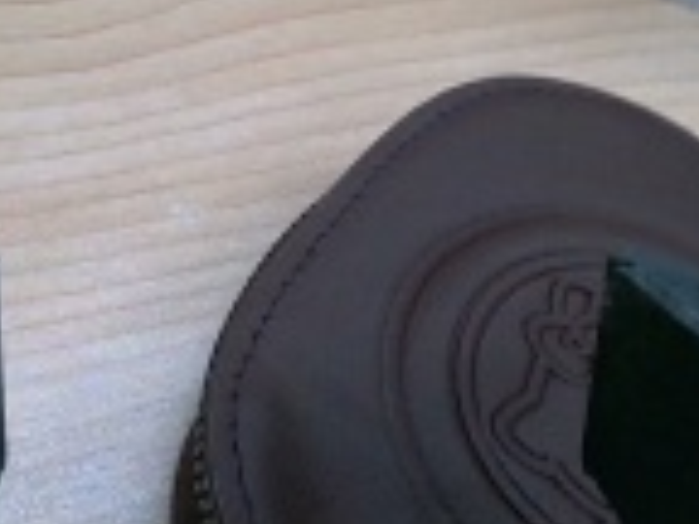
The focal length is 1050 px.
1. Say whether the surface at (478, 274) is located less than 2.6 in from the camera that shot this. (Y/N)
N
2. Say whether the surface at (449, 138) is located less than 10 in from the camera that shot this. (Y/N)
Y
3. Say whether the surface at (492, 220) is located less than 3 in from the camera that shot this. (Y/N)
N
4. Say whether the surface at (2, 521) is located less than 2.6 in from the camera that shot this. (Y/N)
N
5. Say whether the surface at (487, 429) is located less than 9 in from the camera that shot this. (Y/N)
Y
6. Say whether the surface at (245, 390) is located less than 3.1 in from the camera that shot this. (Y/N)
N
